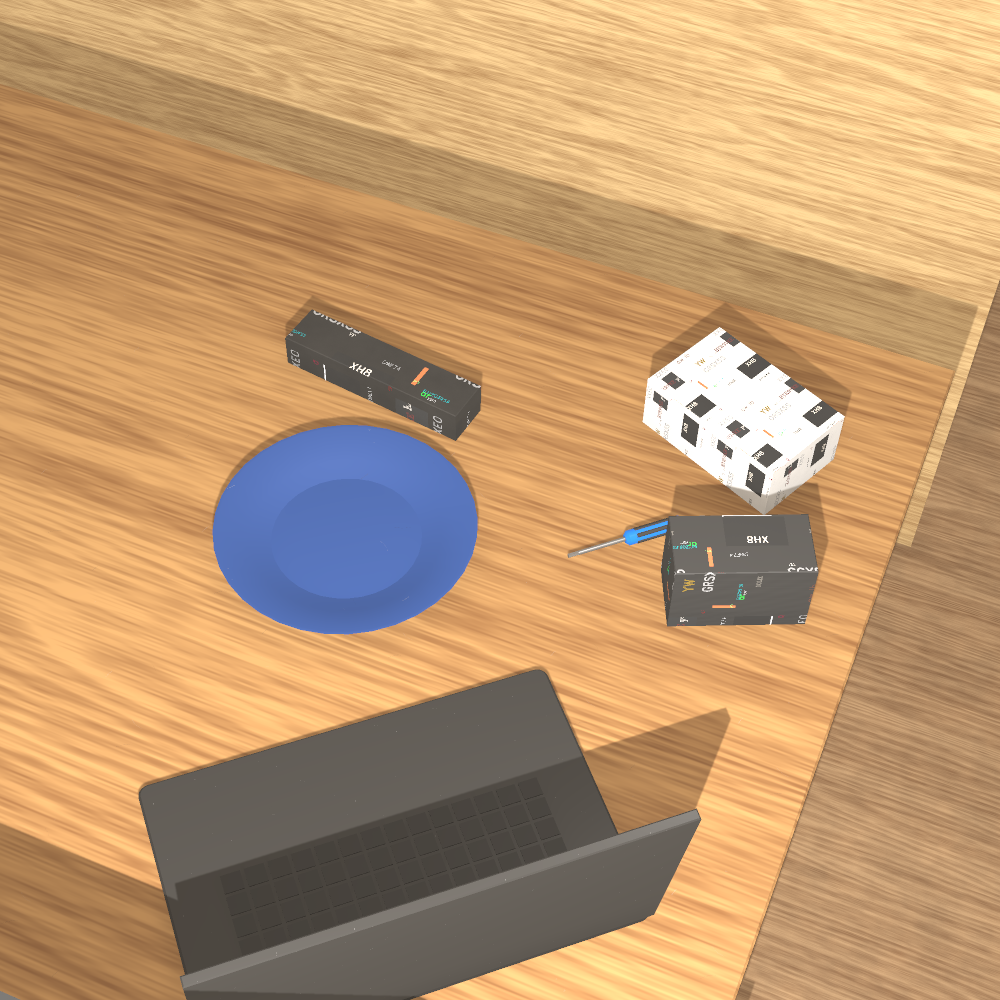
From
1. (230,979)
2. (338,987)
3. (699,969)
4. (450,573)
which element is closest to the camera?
(230,979)

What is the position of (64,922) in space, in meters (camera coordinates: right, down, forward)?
(-0.335, 0.325, 1.346)

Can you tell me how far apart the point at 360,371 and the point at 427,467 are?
122mm

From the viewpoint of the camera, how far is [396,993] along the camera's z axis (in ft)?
4.203

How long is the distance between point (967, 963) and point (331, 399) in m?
1.031

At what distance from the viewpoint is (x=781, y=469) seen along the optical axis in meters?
1.566

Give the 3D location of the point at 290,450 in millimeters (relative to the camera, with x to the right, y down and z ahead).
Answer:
(-194, -46, 1621)

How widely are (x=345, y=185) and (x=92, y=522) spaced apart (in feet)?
2.968

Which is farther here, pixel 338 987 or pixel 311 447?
pixel 311 447

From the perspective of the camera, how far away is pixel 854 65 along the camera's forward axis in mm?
1902

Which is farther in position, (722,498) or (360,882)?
(722,498)

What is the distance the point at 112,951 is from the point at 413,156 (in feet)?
4.063

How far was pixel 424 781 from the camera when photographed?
1414 millimetres

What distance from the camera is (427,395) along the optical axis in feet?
5.389

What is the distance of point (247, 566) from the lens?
1.544 m

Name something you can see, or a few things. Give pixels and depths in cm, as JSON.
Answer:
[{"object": "plate", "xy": [345, 529], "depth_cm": 158.3}]

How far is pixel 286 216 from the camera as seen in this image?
184.6 cm

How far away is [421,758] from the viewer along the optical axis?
1.428 meters
